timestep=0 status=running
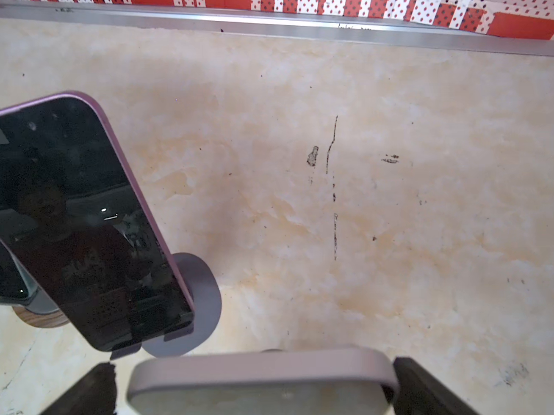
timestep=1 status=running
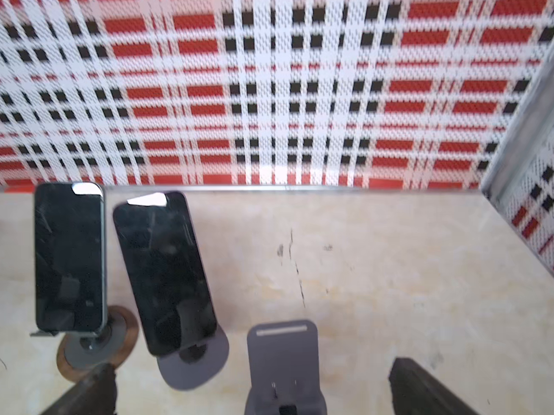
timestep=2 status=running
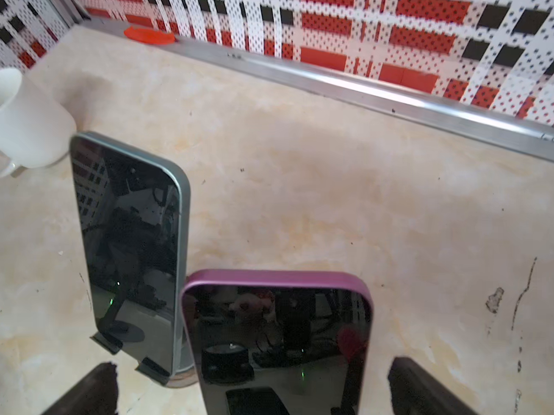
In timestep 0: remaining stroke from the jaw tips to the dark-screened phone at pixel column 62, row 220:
2.5 inches.
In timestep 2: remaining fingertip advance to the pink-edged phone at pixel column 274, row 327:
0.7 inches.
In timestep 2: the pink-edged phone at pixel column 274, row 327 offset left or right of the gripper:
Right 0.3 inches.
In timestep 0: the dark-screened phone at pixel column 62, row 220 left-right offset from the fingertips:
Left 3.8 inches.
